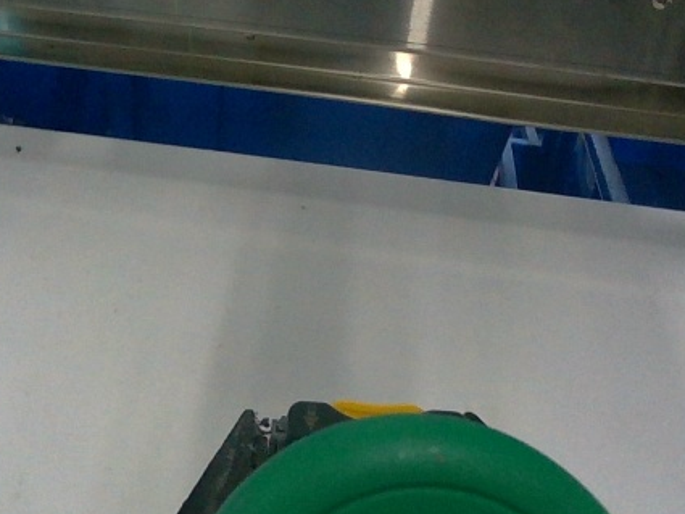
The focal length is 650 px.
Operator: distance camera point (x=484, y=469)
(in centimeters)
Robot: roughly 6.7 centimeters
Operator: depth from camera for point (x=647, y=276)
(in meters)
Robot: roughly 0.419 meters
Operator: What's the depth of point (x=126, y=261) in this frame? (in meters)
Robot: roughly 0.375 meters
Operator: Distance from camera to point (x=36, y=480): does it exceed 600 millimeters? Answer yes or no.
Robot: no
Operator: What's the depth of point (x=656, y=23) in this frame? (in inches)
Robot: roughly 13.2 inches
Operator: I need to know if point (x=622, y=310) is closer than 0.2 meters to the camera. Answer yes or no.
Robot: no
